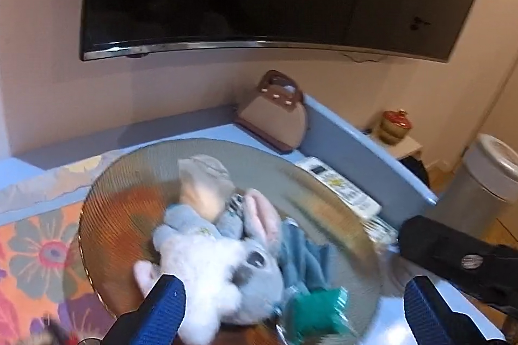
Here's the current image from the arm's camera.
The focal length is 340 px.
Which way should the camera pan to push the tall grey flask further from the centre of the view, right or left? Left
Counting pixel rows from the top of the image, which of the tall grey flask or the white plush toy has the higher row index? The white plush toy
Sweeping across the image from its right edge, which of the grey-blue plush rabbit or the tall grey flask would the gripper draw level with first? The tall grey flask
